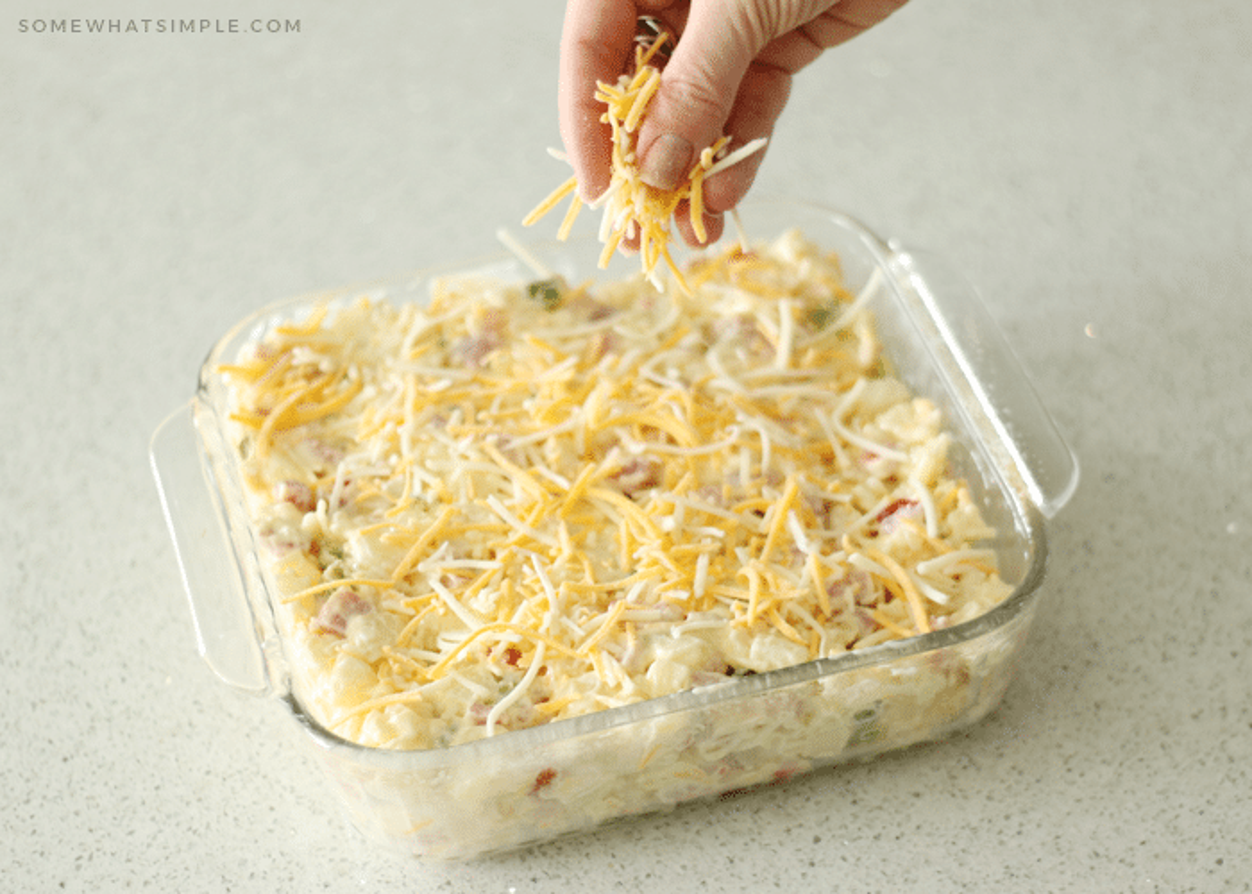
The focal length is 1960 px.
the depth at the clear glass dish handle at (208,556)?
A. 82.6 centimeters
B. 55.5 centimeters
B.
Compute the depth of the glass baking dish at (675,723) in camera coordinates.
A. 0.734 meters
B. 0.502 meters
B.
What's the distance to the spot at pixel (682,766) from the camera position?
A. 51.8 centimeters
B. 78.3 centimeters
A.
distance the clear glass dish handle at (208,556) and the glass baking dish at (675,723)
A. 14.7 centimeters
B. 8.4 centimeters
A.
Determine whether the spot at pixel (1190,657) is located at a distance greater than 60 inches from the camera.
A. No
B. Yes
A.
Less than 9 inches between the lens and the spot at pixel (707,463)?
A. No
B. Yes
A.
